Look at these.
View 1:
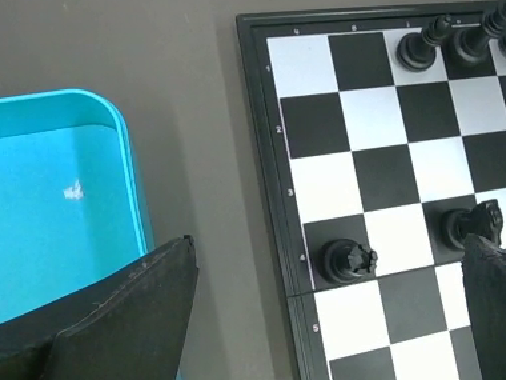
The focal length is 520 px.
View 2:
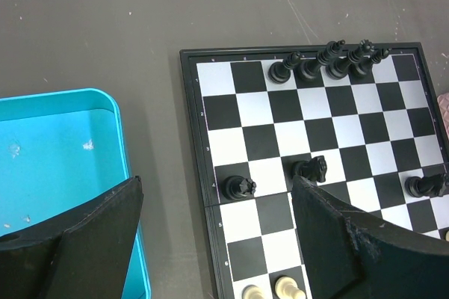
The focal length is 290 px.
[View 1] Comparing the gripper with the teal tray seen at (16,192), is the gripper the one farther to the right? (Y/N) Y.
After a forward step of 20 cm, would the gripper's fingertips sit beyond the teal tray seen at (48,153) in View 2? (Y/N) Y.
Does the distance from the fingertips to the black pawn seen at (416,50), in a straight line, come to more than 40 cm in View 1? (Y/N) N.
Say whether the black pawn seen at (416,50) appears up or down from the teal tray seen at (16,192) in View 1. Up.
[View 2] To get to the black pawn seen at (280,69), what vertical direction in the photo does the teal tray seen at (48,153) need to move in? Up.
